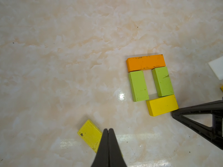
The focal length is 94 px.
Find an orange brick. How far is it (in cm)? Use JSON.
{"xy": [146, 62], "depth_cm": 21.0}
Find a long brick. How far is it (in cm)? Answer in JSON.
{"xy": [90, 134], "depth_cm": 16.8}
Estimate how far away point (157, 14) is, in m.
0.26
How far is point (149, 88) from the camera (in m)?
0.21
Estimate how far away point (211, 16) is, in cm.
28.0
